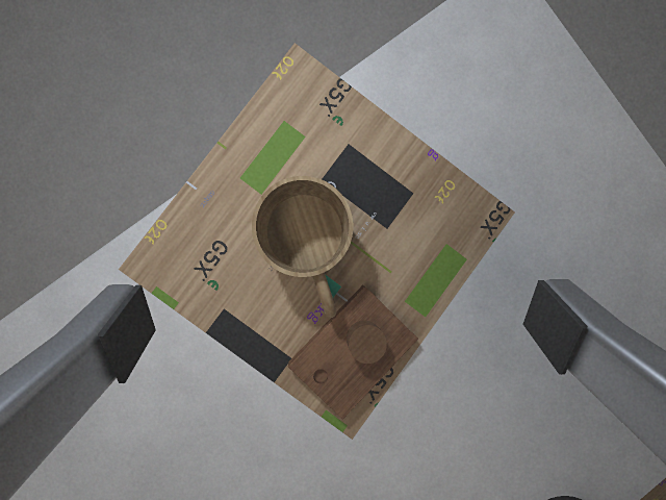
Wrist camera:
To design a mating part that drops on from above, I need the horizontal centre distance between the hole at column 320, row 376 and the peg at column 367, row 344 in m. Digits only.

0.05

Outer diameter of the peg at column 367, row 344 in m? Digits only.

0.03

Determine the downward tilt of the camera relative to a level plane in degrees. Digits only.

87

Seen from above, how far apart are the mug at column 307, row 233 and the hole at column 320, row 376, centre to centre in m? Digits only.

0.13

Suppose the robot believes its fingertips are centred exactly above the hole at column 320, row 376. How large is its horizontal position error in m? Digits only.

0.10

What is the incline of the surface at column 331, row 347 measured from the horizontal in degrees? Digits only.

0

